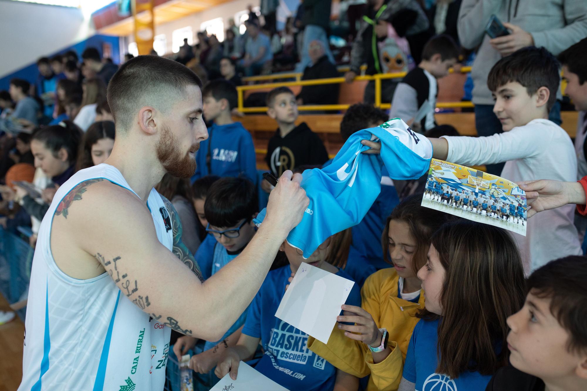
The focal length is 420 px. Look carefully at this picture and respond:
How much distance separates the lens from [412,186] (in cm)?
267

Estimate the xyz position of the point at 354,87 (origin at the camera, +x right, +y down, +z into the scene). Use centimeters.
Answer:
(90, -160, 618)

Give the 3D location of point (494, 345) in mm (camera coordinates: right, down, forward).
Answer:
(648, 483, 1340)

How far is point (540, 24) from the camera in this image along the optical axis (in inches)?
95.5

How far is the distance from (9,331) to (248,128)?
4.64 m

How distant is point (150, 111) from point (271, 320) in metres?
1.04

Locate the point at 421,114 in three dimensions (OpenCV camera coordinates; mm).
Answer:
(871, -552, 2836)

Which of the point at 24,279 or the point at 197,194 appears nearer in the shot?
the point at 197,194

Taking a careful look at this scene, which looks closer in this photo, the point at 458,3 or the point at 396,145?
the point at 396,145

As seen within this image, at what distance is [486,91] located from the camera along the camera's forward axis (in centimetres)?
252

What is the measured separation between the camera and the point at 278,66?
9.84 m

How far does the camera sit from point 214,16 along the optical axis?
17.7 m

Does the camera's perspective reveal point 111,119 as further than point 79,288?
Yes

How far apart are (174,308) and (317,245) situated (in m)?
0.47

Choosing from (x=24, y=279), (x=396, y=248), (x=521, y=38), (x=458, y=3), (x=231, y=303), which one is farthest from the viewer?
(x=458, y=3)

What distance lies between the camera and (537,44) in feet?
7.50

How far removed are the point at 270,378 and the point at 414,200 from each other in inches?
37.7

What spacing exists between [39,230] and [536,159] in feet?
6.27

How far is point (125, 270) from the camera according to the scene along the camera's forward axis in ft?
3.73

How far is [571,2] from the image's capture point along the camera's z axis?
233 centimetres

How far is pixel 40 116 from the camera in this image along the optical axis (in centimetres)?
798

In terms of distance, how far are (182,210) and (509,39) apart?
230cm

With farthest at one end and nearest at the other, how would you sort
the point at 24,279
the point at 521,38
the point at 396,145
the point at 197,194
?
the point at 24,279
the point at 197,194
the point at 521,38
the point at 396,145
